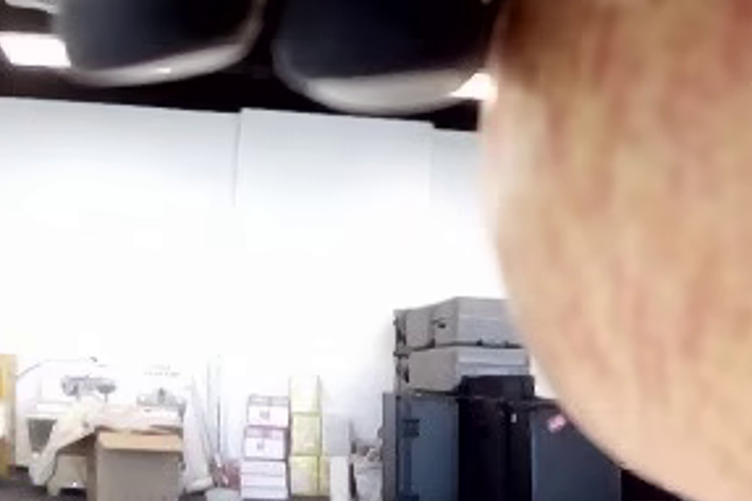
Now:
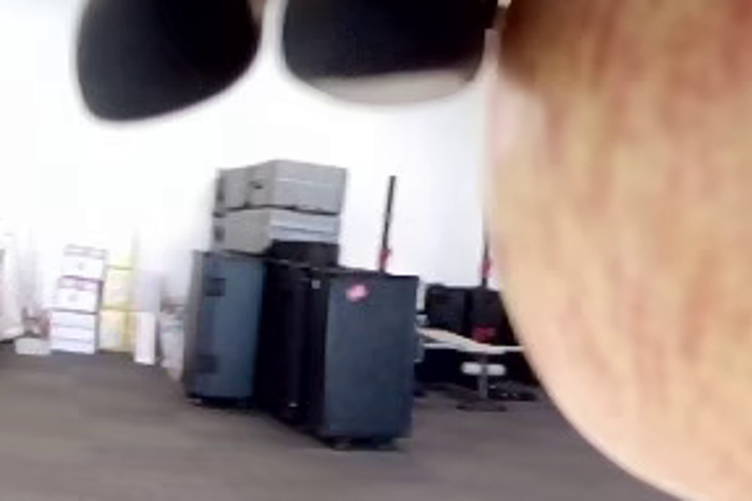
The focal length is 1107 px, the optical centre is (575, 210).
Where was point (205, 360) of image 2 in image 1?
[406, 499]
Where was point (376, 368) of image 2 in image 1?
[583, 494]
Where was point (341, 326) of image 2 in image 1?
[545, 456]
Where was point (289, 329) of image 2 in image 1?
[487, 461]
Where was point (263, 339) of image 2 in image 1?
[461, 473]
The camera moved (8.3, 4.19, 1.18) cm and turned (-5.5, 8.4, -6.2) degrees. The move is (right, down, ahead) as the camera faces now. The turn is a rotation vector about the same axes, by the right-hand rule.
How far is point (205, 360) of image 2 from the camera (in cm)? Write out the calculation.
In image 1: (406, 499)
Lens distortion: too large to triangulate
Estimated depth ≈ 496.2 cm
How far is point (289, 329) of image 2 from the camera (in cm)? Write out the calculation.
In image 1: (487, 461)
Lens distortion: too large to triangulate
Estimated depth ≈ 471.0 cm
